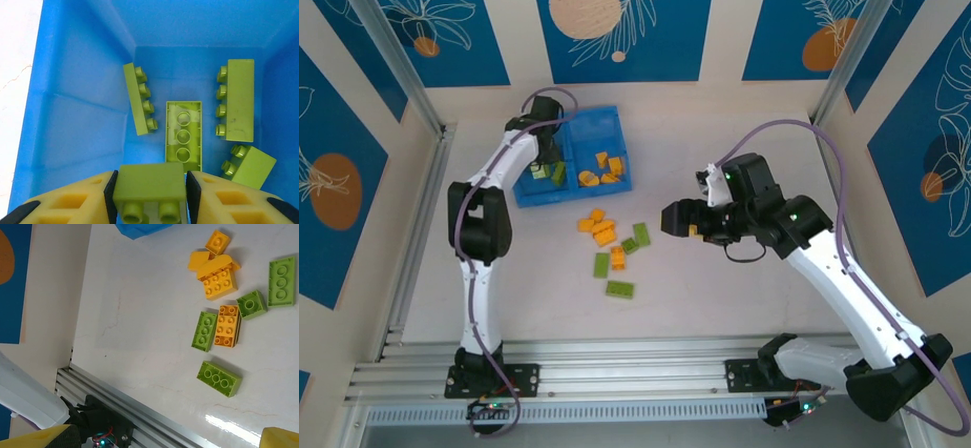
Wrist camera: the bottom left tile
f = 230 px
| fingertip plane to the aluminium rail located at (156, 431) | 0.28m |
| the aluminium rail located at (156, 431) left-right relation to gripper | left |
